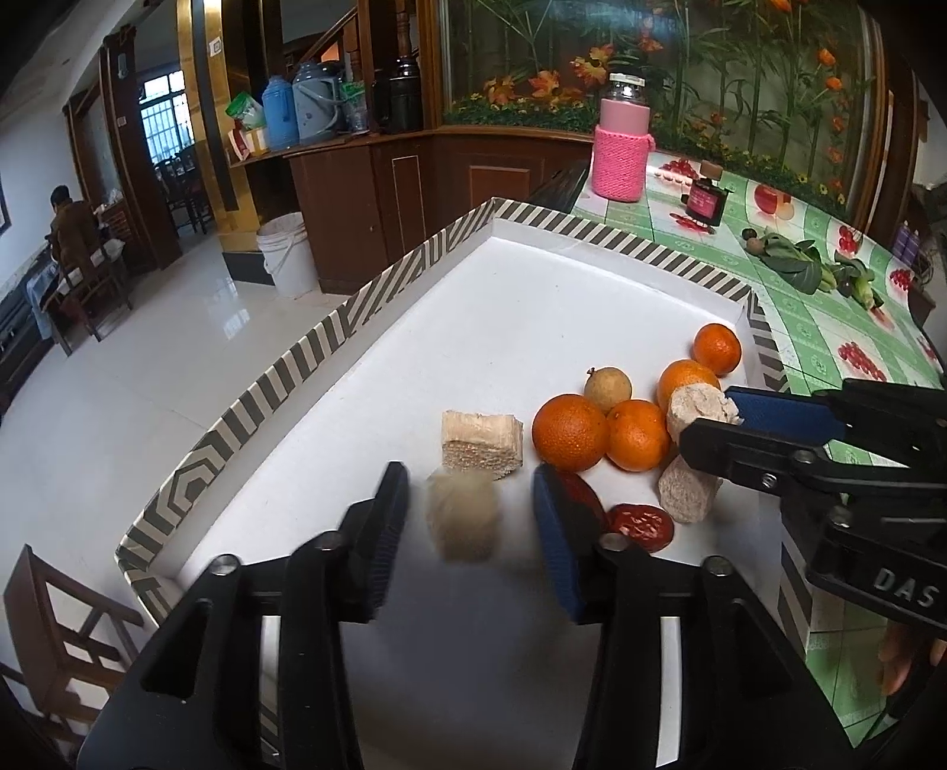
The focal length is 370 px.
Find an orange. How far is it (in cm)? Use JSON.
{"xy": [570, 429], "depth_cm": 13.0}
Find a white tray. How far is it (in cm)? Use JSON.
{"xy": [472, 661], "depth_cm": 9.6}
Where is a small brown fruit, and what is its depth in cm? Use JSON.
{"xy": [606, 386], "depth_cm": 15.2}
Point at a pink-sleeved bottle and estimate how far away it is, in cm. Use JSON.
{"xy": [622, 146], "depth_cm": 36.6}
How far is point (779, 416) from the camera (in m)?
0.102
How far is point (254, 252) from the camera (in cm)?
165.2
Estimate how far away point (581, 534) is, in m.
0.082
